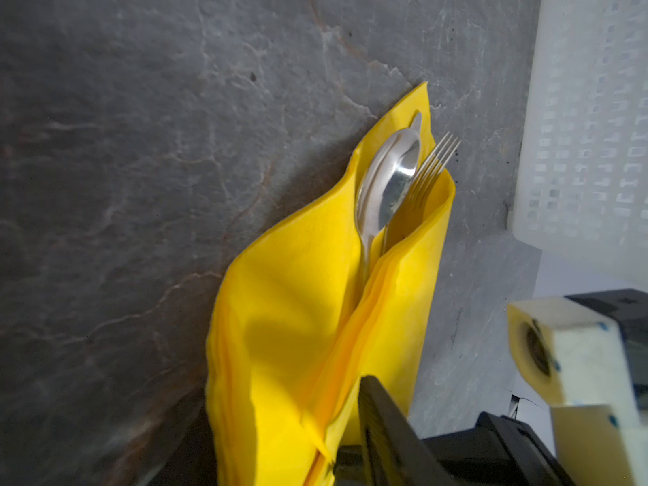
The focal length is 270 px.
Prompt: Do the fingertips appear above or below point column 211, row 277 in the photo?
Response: below

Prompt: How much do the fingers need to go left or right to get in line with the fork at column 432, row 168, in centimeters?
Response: right: 7.8 cm

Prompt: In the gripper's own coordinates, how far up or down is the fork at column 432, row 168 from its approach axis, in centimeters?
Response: up: 5.2 cm

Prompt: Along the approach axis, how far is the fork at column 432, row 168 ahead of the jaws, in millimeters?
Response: 89 mm

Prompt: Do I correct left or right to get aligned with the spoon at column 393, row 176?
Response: right

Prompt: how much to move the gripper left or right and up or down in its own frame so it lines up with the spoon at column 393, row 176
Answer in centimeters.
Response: right: 4.2 cm, up: 5.9 cm

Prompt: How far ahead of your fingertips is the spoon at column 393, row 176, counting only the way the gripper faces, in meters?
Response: 0.049 m

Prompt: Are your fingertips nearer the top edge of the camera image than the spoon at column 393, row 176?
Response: no

